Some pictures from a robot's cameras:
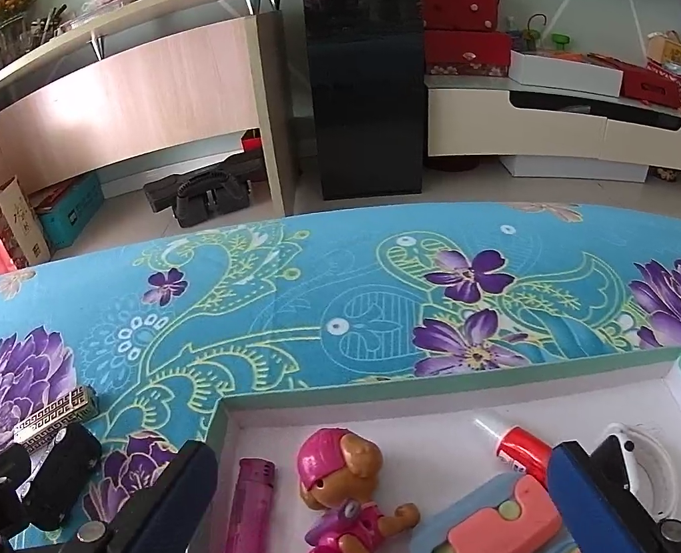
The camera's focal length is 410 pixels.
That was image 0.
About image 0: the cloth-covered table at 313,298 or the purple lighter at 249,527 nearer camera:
the purple lighter
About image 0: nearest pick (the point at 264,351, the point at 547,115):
the point at 264,351
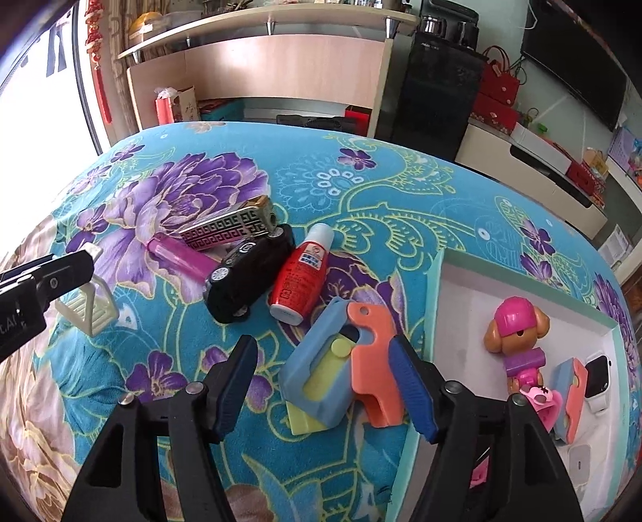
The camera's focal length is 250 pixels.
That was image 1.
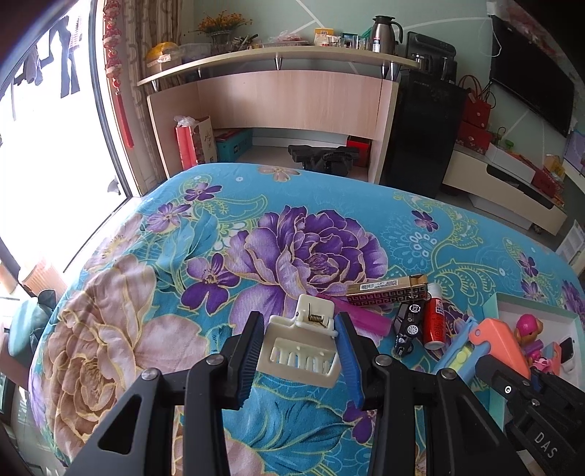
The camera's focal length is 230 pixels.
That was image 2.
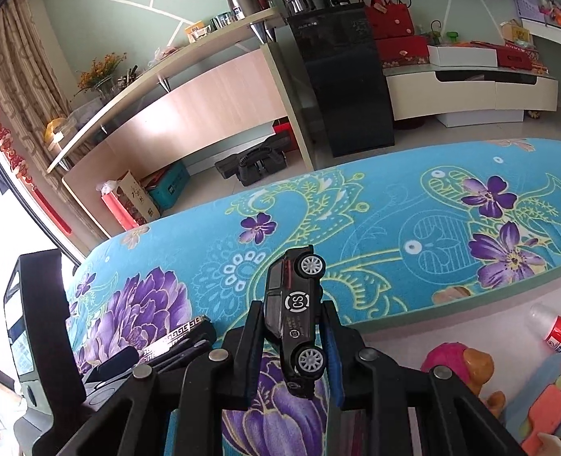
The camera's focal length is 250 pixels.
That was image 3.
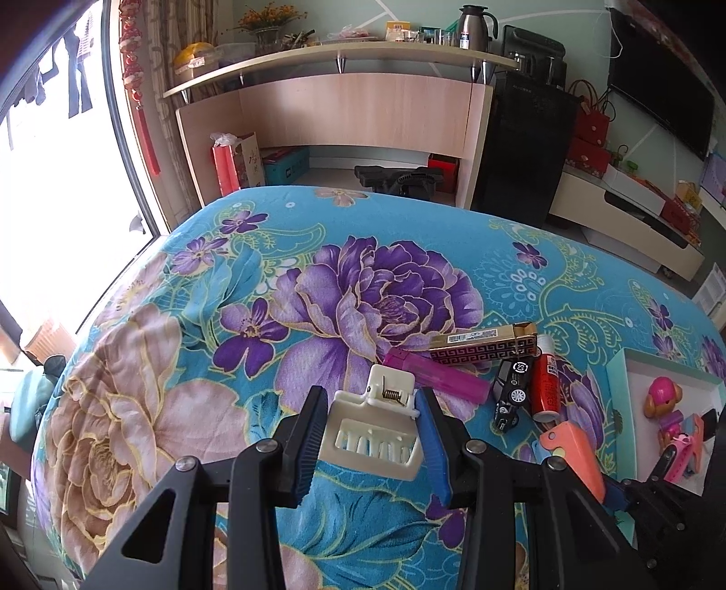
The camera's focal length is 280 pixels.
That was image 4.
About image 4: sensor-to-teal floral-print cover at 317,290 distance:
250 millimetres
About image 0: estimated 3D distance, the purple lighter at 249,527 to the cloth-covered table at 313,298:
168 millimetres
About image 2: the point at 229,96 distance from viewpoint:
1137 millimetres
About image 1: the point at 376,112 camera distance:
711 millimetres
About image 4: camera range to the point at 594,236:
1072 millimetres
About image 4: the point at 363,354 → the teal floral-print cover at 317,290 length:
78 millimetres
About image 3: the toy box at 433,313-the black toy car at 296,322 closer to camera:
the black toy car
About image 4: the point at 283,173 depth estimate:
1278 millimetres
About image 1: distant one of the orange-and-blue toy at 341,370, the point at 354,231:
the point at 354,231
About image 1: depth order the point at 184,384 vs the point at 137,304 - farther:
the point at 137,304
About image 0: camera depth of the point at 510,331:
255 millimetres
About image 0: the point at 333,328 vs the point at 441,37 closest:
the point at 333,328
